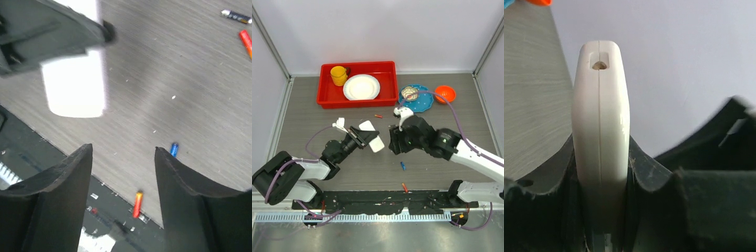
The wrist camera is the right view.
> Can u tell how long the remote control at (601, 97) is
7.3cm
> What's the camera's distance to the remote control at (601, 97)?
7.3cm
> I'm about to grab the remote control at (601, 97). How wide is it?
1.7cm
